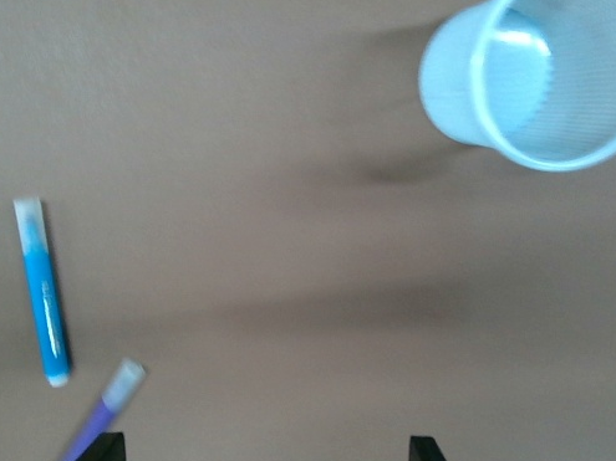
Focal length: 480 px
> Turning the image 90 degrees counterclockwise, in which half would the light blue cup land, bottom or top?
Top.
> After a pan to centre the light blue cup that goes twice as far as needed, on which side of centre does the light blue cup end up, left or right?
Left.
